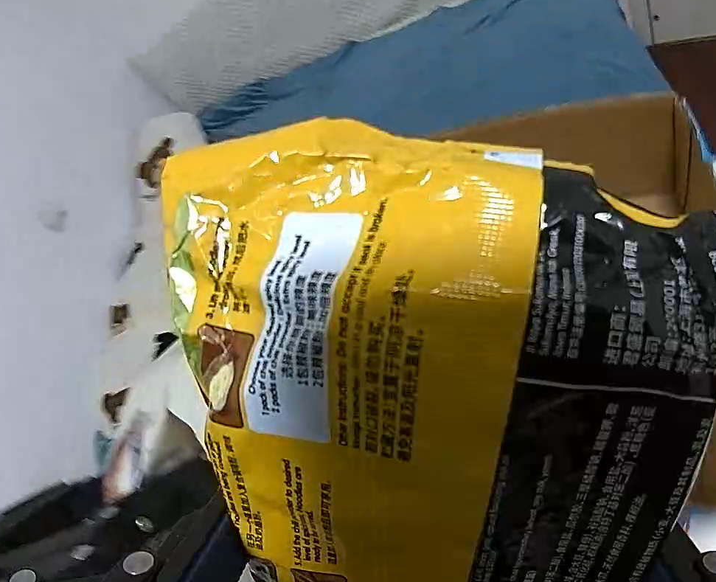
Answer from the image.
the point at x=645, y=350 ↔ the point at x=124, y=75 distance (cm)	185.7
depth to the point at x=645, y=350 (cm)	5.2
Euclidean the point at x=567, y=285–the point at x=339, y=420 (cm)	3.9
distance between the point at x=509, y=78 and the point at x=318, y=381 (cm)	95.9
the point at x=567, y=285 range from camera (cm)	5.5
